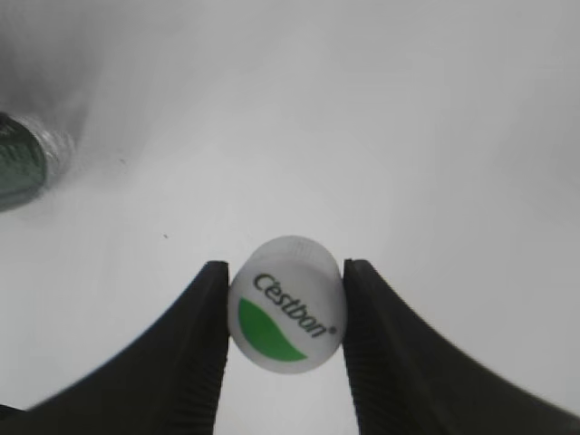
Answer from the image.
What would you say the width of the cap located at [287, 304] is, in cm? 2.9 centimetres
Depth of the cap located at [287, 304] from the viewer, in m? 0.107 metres
